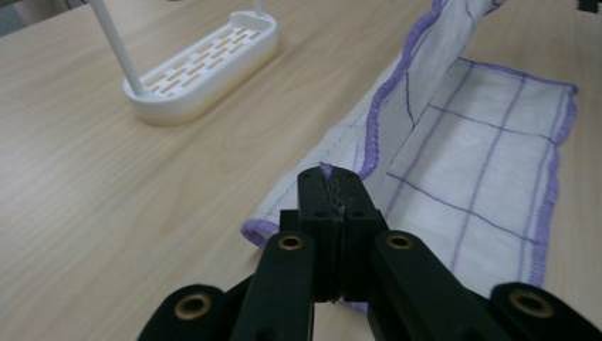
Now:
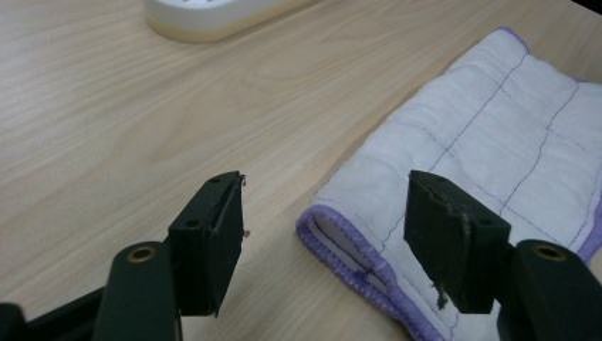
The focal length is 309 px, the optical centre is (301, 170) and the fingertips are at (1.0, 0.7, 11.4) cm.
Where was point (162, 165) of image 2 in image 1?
[171, 236]
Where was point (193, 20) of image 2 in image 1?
[174, 108]
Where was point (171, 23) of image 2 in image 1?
[156, 115]
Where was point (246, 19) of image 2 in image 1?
[217, 92]
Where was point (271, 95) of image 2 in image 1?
[249, 152]
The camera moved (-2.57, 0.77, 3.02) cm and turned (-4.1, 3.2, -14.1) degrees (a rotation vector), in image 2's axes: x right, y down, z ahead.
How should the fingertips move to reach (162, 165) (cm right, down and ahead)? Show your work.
Same point in image 1: (171, 236)
Lens distortion: small
With the camera's turn undone = (171, 236) rotated by (4.1, -3.2, 14.1) degrees = (142, 179)
Parallax in x = 142 − 162 = -20 px
Pixels from centre = 142 − 301 = -159 px
Depth = (focal length × move right − pixels from centre × move ahead) / parallax = (309 × (-2.57) − (-159) × 3.02) / (-20) = (-794.13 − (-480.18)) / (-20) = -313.95 / (-20) = 15.7 cm
Right of the camera = (x − centre x) × depth / focal length = (162 − 301) × 15.7 / 309 = -7.1 cm
Down from the camera = (y − centre y) × depth / focal length = (165 − 170) × 15.7 / 309 = -0.3 cm
Offset = (right, down, depth) − fingertips = (-7.1, -0.3, 15.7) − (1.0, 0.7, 11.4) = (-8.1, -1.0, 4.3) cm
Is that point where the fingertips would close? no
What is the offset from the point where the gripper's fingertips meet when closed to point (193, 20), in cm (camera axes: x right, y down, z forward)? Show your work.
Same point in image 1: (174, 108)
Lens distortion: small
With the camera's turn undone = (174, 108) rotated by (4.1, -3.2, 14.1) degrees = (173, 50)
Parallax in y = 50 − 20 = 30 px
Pixels from centre = 50 − 170 = -120 px
Depth = (focal length × move down − pixels from centre × move ahead) / parallax = (309 × 0.77 − (-120) × 3.02) / 30 = (237.93 − (-362.4)) / 30 = 600.33 / 30 = 20.0 cm
Right of the camera = (x − centre x) × depth / focal length = (193 − 301) × 20.0 / 309 = -7.0 cm
Down from the camera = (y − centre y) × depth / focal length = (20 − 170) × 20.0 / 309 = -9.7 cm
Offset = (right, down, depth) − fingertips = (-7.0, -9.7, 20.0) − (1.0, 0.7, 11.4) = (-8.0, -10.4, 8.6) cm
Is that point where the fingertips would close? no
